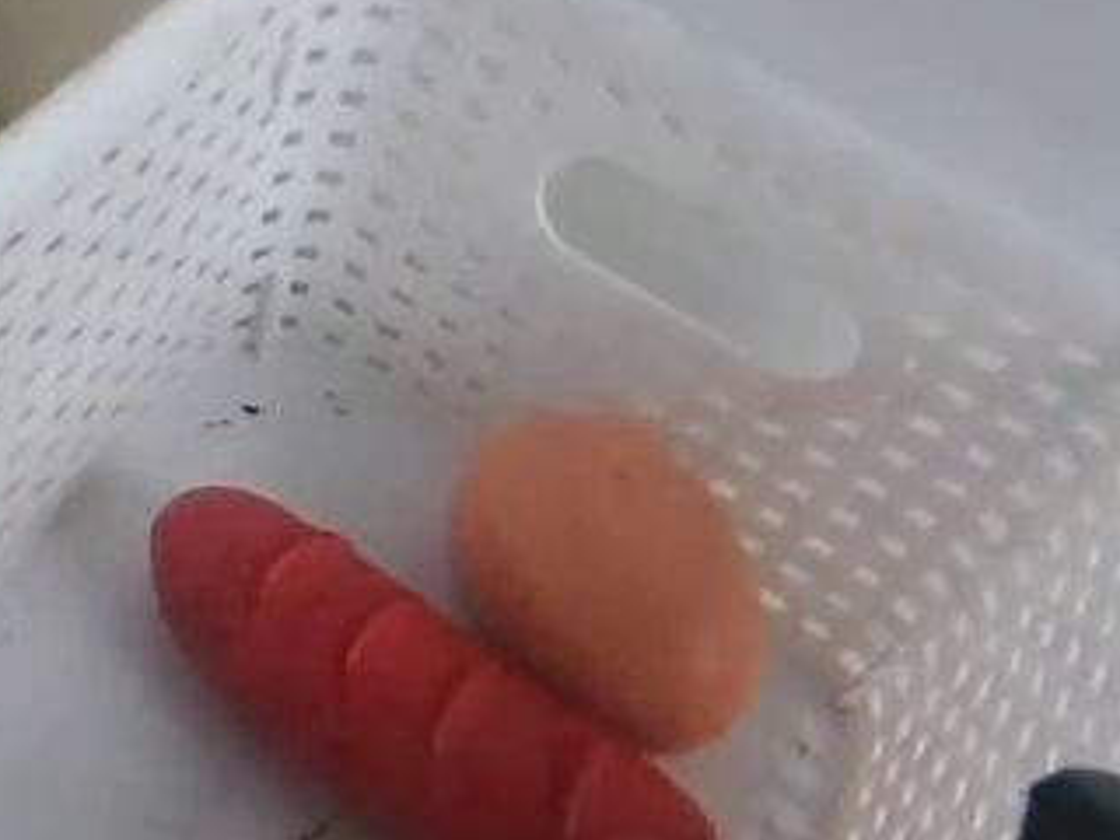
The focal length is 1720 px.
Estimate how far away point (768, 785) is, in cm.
27.7
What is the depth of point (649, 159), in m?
0.255
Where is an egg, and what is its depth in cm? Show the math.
Position in the image: (607, 575)
Edge pixels: (471, 463), (758, 670)
Size in pixels = sqrt((758 - 471)^2 + (670 - 463)^2) = 354 px
Physical size: about 5.5 cm
Depth = focal length * physical size / size in pixels = 1720 * 5.5 / 354 = 26.7 cm
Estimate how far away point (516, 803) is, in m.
0.228
